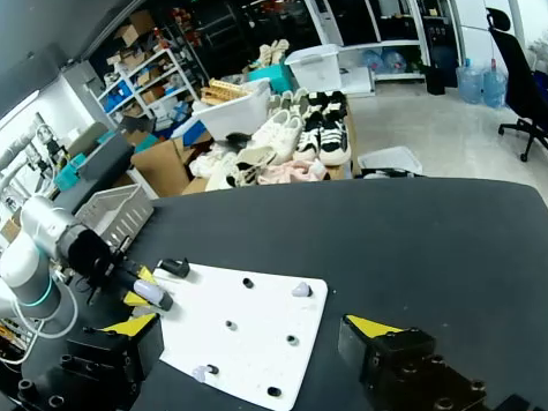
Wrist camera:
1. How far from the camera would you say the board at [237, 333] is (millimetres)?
259 mm
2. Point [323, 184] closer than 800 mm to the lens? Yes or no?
yes
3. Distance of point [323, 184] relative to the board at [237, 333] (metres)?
0.276 m
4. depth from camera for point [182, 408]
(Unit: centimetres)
20.3 cm
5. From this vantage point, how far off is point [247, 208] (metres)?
0.437 m
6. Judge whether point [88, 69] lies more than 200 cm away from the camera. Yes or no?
yes
